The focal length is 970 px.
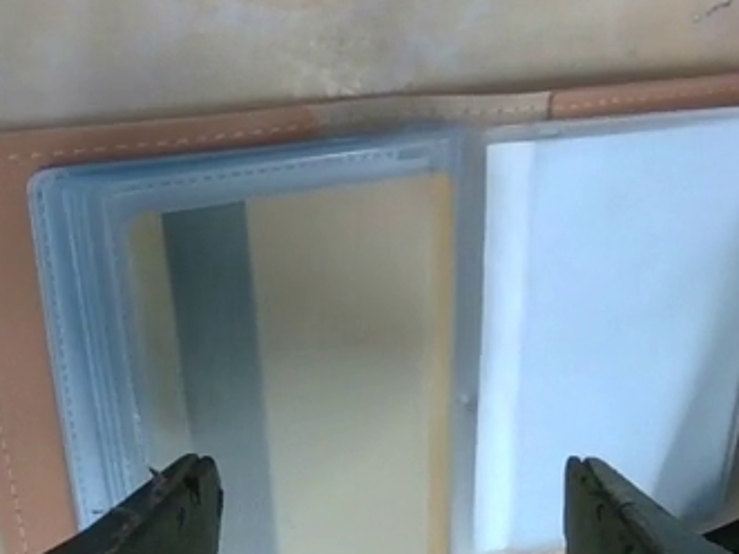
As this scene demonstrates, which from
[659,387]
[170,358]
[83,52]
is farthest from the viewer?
[659,387]

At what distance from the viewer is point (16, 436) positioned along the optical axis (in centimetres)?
16.0

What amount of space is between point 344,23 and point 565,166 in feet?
0.152

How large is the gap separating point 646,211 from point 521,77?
0.034 meters

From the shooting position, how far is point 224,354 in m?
0.168

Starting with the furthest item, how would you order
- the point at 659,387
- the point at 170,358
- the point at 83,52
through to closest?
1. the point at 659,387
2. the point at 170,358
3. the point at 83,52

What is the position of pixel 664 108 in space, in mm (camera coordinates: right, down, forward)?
(56, -32, 184)

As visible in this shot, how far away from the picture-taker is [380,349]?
17.3cm

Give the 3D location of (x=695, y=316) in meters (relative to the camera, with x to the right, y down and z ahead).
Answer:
(0.065, 0.008, 0.190)

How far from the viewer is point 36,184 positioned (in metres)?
0.148

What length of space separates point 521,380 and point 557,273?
2.2cm

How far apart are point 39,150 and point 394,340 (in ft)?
0.220

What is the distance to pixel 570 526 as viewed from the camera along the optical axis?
0.150 m

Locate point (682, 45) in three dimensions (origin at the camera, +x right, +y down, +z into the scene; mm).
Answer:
(59, -44, 185)

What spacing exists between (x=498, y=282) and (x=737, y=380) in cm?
6.1

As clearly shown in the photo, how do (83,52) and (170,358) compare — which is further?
(170,358)

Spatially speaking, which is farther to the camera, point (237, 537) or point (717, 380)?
point (717, 380)

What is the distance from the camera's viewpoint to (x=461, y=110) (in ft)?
0.564

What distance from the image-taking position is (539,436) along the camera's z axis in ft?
0.625

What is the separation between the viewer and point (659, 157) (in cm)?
17.7

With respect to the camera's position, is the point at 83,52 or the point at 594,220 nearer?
the point at 83,52

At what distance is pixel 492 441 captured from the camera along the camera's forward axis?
0.187 metres

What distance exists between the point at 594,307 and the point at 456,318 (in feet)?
0.092
